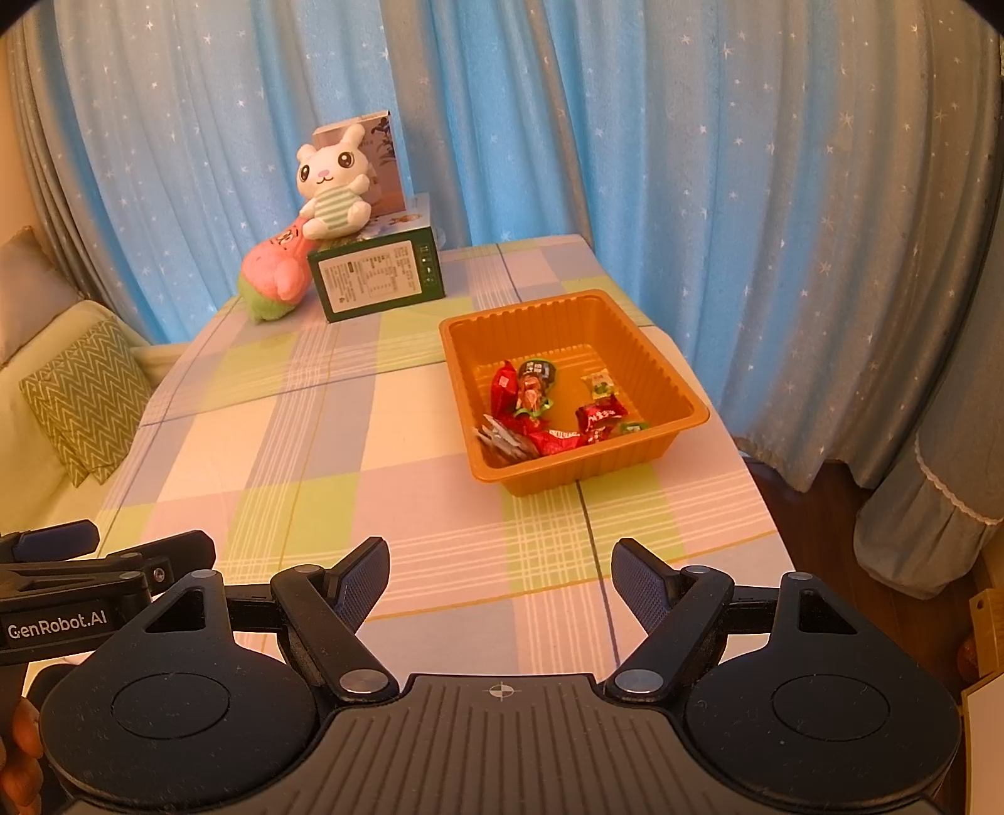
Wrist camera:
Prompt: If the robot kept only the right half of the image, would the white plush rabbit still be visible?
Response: No.

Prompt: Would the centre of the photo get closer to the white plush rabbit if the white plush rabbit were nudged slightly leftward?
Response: No.

